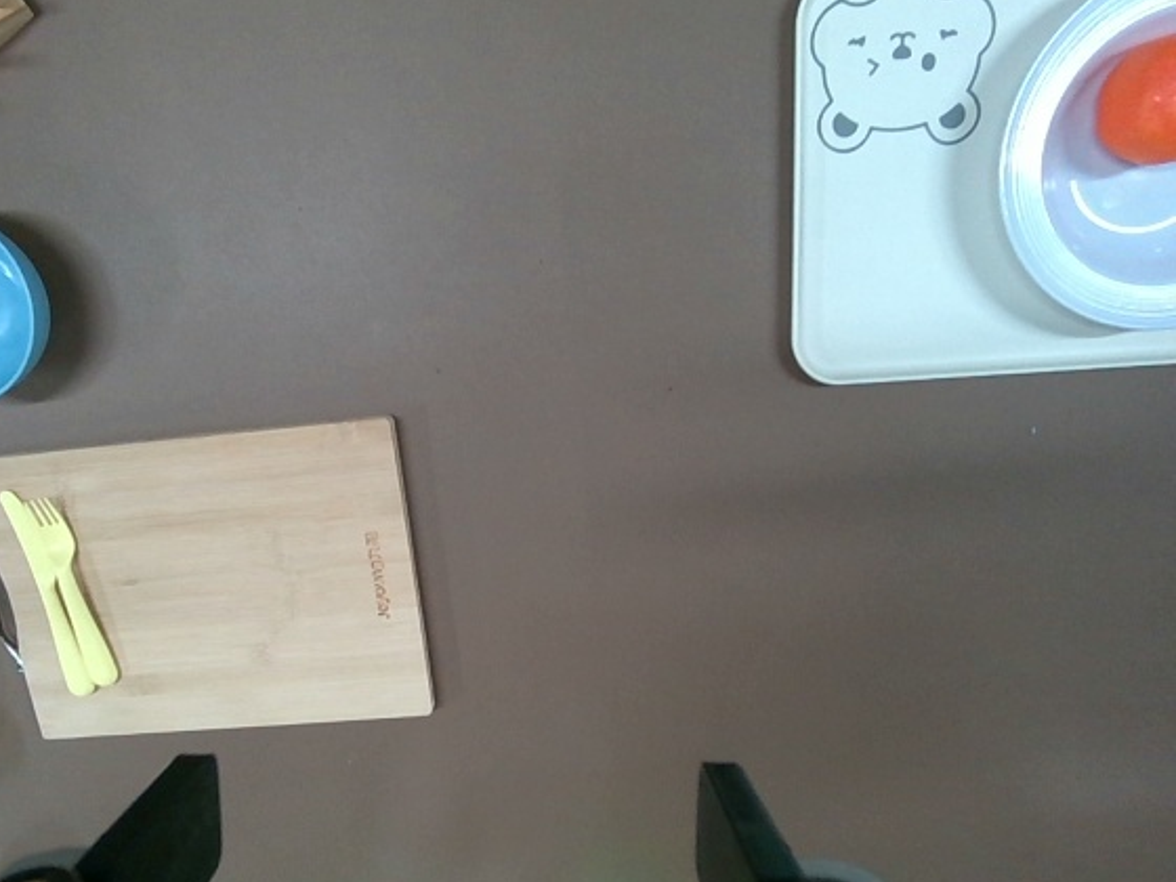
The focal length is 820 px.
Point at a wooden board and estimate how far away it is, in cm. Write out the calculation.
Location: (244, 563)
Edges: (12, 606), (412, 565)
Span in pixels = √((412 − 12)² + (606 − 565)²) = 402 px
Actual span ≈ 32.3 cm
Depth = focal length × actual span ÷ span in pixels = 820 × 32.3 ÷ 402 = 65.9 cm
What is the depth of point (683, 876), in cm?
69.1
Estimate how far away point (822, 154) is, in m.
0.542
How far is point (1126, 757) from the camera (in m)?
0.641
